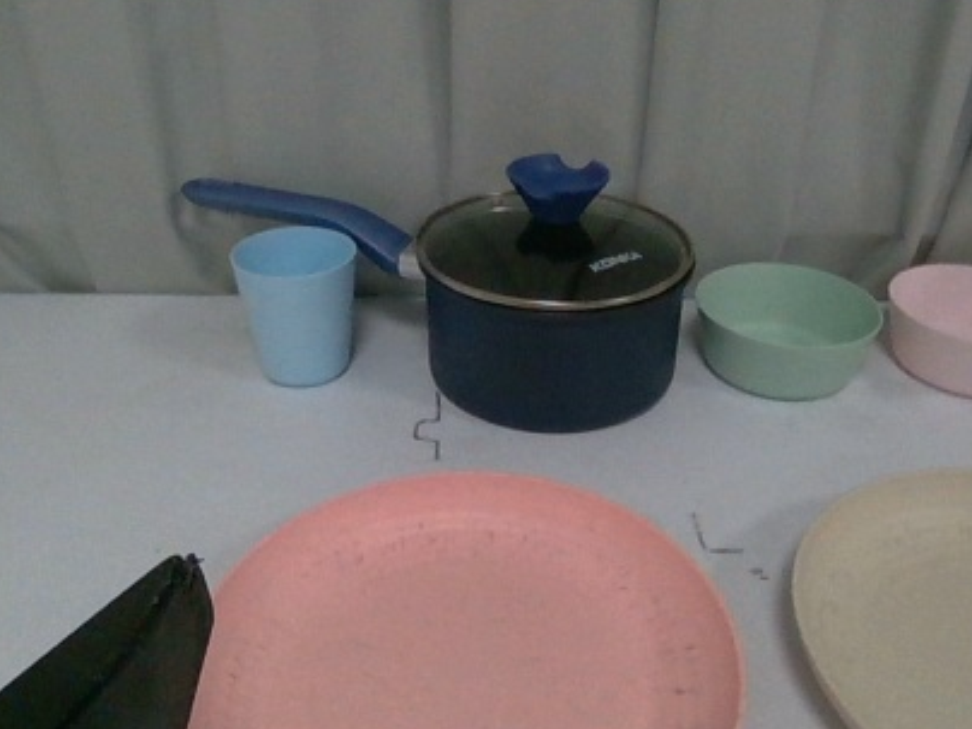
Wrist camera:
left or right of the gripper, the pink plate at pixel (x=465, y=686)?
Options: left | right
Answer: left
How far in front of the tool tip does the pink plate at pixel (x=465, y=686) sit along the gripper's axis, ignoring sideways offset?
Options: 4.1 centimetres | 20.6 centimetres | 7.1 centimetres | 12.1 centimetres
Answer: 20.6 centimetres
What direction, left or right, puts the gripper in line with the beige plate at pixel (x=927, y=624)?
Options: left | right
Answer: right
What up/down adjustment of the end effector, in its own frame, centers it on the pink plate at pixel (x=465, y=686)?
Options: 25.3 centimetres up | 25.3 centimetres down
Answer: 25.3 centimetres down
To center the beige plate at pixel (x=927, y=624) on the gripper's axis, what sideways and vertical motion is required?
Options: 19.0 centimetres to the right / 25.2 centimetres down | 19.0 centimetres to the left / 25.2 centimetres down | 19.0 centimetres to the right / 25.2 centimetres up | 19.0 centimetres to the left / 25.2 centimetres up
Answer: 19.0 centimetres to the right / 25.2 centimetres down
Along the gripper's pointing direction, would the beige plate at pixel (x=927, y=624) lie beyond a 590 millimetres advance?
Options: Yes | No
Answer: No
